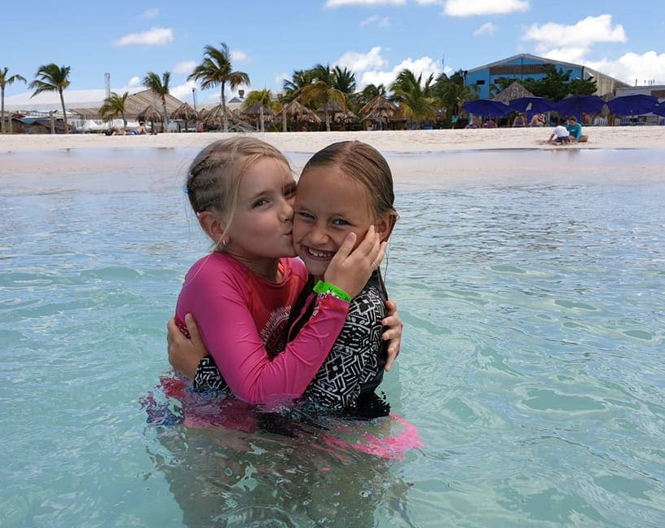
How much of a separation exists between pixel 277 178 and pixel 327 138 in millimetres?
29561

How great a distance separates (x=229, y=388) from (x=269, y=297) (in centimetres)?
34

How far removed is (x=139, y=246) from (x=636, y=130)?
28361 mm

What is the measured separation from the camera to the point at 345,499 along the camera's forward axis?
77.9 inches

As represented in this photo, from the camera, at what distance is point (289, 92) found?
51609mm

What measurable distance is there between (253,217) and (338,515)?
3.14 ft

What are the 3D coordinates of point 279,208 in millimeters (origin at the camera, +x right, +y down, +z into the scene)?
(-172, -183, 2059)

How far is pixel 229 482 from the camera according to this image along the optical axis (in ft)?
6.70

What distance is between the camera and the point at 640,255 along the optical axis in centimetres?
573

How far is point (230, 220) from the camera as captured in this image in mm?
2032

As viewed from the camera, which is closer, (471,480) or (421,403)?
(471,480)

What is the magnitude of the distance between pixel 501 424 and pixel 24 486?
1.83 meters

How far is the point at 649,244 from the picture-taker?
625 centimetres

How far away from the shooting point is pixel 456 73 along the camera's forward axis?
194 ft

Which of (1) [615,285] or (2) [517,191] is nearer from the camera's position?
(1) [615,285]

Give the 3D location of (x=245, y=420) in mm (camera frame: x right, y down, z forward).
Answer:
(-296, 533, 2144)

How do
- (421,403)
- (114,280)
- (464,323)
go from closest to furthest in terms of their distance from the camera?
(421,403) < (464,323) < (114,280)

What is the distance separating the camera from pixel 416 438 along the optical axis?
7.97ft

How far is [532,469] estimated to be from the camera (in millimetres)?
2263

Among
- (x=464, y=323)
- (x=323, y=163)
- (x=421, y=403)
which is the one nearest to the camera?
(x=323, y=163)

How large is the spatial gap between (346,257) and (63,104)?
60363 millimetres

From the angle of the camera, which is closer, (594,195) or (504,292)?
(504,292)

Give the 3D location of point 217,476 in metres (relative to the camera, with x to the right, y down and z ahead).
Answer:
(-0.38, 0.70, 2.07)
